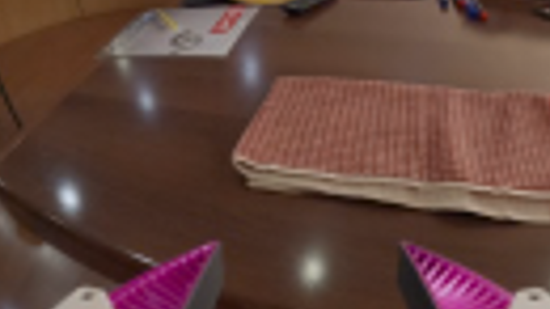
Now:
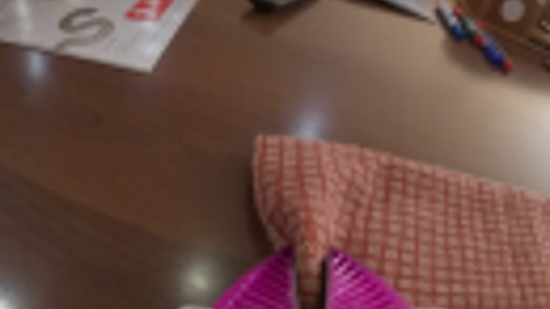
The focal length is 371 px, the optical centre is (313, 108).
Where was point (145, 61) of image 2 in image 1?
[223, 51]
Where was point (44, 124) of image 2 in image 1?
[170, 85]
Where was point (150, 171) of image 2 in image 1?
[224, 94]
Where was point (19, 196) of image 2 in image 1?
[158, 112]
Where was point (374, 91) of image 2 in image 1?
[357, 46]
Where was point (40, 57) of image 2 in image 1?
[162, 59]
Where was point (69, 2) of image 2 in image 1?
[173, 30]
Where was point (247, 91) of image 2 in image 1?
[277, 57]
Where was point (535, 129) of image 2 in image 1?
[491, 54]
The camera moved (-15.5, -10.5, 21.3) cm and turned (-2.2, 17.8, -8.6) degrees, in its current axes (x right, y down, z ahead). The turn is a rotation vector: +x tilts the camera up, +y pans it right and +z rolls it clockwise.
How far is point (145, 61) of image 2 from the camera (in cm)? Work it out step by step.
Same point in image 1: (223, 51)
Lens distortion: too large to triangulate
Estimated depth ~ 29.8 cm
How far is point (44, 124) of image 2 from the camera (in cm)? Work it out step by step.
Same point in image 1: (170, 85)
Lens distortion: too large to triangulate
Estimated depth ~ 21.3 cm
